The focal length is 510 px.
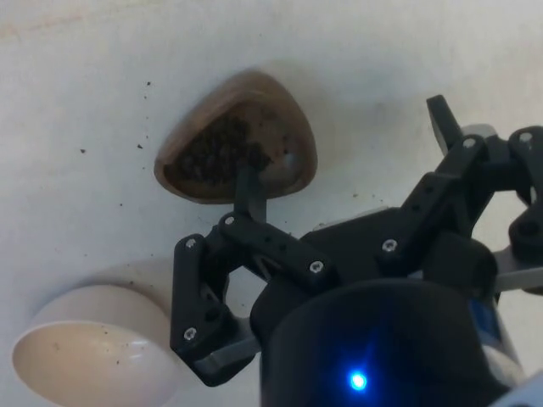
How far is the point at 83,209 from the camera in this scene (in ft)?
1.139

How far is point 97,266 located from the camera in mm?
381

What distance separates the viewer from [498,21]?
26.3 centimetres

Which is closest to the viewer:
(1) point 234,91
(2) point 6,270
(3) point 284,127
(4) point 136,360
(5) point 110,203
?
(1) point 234,91

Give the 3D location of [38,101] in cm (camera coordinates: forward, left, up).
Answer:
(29.6, 13.3, 6.3)

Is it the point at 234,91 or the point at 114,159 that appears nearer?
the point at 234,91

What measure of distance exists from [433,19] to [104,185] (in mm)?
217

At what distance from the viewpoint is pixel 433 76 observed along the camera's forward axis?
11.11 inches

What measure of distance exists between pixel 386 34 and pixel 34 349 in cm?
32.6

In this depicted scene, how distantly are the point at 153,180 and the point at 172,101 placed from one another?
5.9 cm

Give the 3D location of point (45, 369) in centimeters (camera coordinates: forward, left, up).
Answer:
(39.8, 17.4, -12.0)

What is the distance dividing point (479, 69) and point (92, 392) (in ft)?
1.194

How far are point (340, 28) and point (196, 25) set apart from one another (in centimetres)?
7.4

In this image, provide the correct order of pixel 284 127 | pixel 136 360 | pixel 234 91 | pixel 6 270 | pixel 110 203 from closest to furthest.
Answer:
pixel 234 91, pixel 284 127, pixel 110 203, pixel 6 270, pixel 136 360

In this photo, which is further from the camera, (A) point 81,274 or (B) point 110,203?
(A) point 81,274

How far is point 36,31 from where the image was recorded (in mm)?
270

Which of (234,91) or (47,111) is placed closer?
(234,91)

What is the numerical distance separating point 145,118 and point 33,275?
0.170m

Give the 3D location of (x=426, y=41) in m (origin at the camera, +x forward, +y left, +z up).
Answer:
(0.270, -0.079, 0.089)

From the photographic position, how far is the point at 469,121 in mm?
299

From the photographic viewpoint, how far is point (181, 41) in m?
0.272

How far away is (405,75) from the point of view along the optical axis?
0.925ft

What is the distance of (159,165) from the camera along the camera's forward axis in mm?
297
